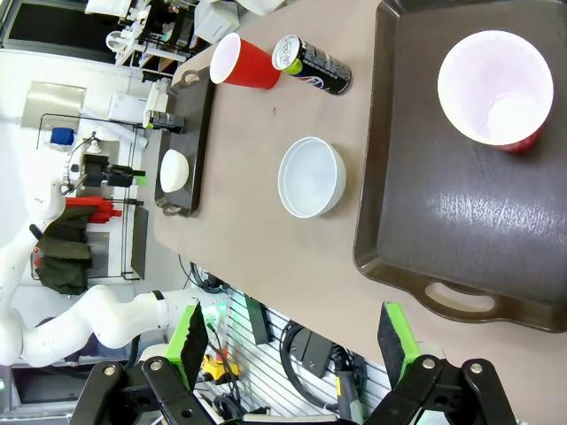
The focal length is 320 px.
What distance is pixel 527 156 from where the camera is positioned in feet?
0.86

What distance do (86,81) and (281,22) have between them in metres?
3.98

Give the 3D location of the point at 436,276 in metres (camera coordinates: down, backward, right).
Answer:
(0.066, -0.340, 0.171)

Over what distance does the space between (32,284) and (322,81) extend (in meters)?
4.81

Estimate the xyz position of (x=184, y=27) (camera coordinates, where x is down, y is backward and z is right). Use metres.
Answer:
(-1.897, -2.677, -1.022)

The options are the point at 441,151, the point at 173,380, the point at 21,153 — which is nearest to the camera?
the point at 173,380

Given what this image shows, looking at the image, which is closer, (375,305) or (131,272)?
(375,305)

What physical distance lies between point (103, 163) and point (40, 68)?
376.6 cm

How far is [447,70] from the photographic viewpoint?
0.737 ft

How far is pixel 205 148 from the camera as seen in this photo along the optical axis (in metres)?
0.76

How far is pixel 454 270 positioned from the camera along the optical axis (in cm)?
32.5

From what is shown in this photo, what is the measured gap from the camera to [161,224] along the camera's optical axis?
37.93 inches

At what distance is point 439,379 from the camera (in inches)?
3.41

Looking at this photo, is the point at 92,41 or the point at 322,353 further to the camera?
the point at 92,41

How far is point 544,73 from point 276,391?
2.799 feet

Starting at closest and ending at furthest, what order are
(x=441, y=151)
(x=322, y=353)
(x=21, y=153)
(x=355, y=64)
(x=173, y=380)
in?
(x=173, y=380)
(x=441, y=151)
(x=355, y=64)
(x=322, y=353)
(x=21, y=153)

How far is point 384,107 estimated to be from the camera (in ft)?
1.26

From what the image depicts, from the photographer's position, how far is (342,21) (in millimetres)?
446

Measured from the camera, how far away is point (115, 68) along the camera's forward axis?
3478mm

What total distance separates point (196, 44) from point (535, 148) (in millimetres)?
3260

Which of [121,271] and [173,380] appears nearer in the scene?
[173,380]

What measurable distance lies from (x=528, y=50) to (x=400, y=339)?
23.5cm

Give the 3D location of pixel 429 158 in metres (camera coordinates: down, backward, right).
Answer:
(-0.071, -0.350, 0.166)
